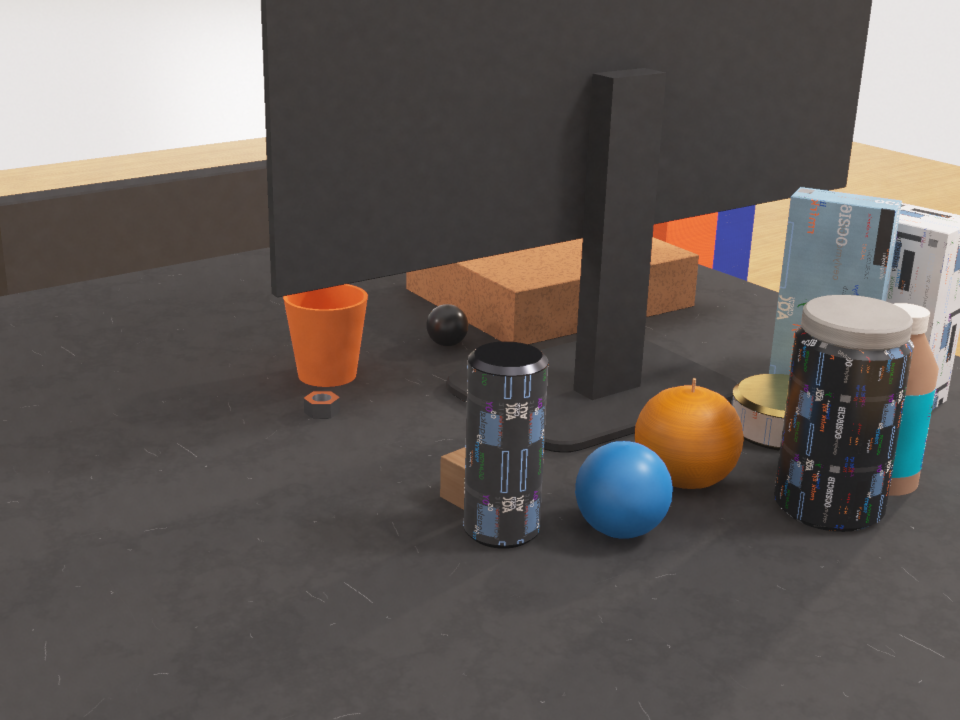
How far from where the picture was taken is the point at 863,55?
1170 millimetres

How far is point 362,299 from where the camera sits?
1.111m

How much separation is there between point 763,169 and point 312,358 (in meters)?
0.438

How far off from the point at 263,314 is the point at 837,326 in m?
0.624

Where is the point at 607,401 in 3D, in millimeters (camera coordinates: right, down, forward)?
(108, 35, 1068)

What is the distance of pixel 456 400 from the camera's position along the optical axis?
3.562 feet

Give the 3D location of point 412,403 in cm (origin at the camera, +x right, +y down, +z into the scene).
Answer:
(-5.8, 3.7, 107.7)

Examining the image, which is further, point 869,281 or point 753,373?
point 753,373

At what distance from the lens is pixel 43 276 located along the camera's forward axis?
2481 millimetres

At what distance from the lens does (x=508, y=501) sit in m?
0.842

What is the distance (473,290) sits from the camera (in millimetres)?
1238

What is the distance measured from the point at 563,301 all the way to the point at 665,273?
13.0 cm

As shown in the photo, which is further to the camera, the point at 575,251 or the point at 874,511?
the point at 575,251

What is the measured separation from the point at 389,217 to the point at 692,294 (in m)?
0.491

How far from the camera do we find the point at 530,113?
0.964 meters

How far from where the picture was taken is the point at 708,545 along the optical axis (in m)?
0.872

